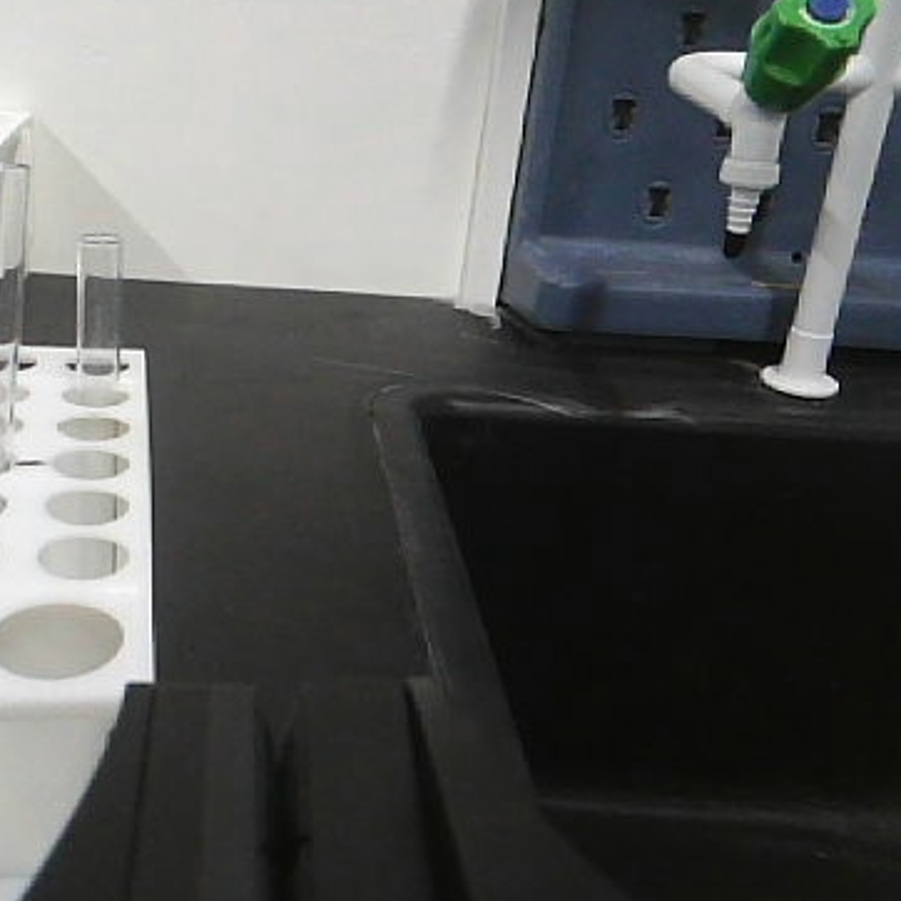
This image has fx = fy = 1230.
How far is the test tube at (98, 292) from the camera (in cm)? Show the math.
Physical span ≈ 5.6 cm
Endpoints: (98, 235), (98, 394)
Span in the image = 394 − 235 = 159 px
Depth = focal length × physical span ÷ span in the image = 1230 × 5.6 ÷ 159 = 43.3 cm
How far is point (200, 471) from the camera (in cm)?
61.0
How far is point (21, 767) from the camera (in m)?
0.31
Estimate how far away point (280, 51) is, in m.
0.84
